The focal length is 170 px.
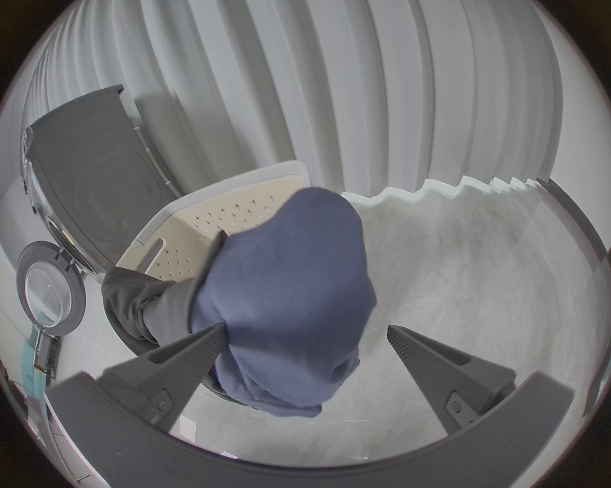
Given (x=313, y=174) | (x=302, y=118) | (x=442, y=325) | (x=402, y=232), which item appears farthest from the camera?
(x=313, y=174)

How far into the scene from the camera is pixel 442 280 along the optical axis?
383mm

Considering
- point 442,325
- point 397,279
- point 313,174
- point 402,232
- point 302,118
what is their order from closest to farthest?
point 442,325
point 397,279
point 302,118
point 402,232
point 313,174

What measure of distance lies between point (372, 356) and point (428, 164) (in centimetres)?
76.1

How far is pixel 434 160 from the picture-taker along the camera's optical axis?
1.897 ft

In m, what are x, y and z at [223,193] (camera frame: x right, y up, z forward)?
(-0.163, 0.102, 0.303)

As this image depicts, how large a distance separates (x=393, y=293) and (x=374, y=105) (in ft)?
1.988

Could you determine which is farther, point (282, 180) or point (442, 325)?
point (442, 325)

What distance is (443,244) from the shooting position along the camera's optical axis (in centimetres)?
45.8

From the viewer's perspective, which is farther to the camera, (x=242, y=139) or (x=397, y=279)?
(x=242, y=139)

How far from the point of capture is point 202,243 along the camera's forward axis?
400 millimetres

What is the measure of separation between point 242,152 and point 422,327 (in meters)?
0.860

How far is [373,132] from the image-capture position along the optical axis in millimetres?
498

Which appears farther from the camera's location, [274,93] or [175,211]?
[274,93]

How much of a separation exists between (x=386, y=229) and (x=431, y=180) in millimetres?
417

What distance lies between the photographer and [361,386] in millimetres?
276

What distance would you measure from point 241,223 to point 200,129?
0.487 m

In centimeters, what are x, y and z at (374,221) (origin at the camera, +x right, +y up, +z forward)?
(27.4, 9.0, 62.2)

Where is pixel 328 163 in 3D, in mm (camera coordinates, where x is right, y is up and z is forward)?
(91, 315, 607)

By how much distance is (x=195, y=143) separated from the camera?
0.533 m

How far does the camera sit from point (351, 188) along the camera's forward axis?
706mm

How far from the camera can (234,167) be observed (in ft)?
2.091

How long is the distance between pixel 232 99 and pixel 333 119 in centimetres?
38.5
